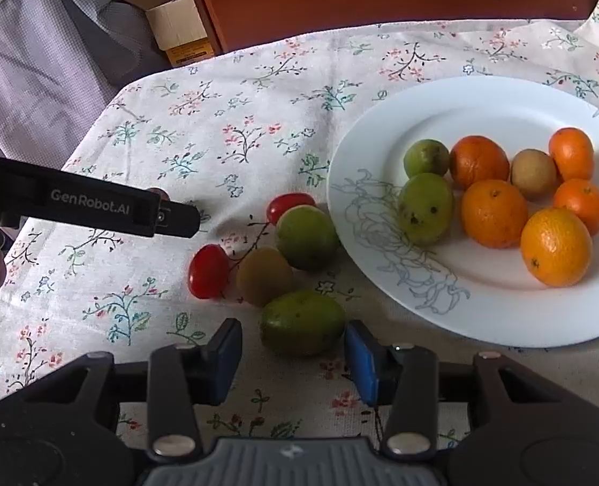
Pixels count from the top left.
Does the camera see the green fruit at column 302, row 322 at a greater distance than the point at column 574, row 52?
=> No.
Estimate how far from the lens the brown fruit at column 264, row 276 is. No need to be exact. Spell it out.
=> Eighteen centimetres.
How distant is the point at column 540, row 241 from the brown fruit at column 264, row 276? No need to be exact. Spell it out.
=> Twelve centimetres.
Checking: how far is the white plate at column 510, row 110 from my camera right now? No need to be exact. Spell it out.
=> Twenty-four centimetres.
Taking 20 centimetres as the threshold, is the point at column 322, row 28 beyond it from the camera?
=> Yes.
how about the point at column 61, row 101, is it farther than 70 centimetres from the camera
=> No.
Which one is farther, camera-wise: the point at column 474, row 73 or the point at column 540, row 241?
=> The point at column 474, row 73.
